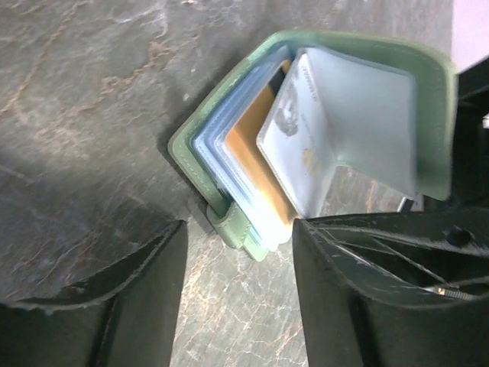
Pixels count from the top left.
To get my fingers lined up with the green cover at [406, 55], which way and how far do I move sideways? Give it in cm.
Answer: 6.2 cm right, roughly.
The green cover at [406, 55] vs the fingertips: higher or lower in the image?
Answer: In the image, the green cover at [406, 55] appears higher than the fingertips.
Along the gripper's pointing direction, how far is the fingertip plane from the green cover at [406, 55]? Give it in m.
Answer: Approximately 0.031 m.
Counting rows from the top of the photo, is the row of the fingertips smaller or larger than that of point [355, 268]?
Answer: The row number is smaller for the fingertips.
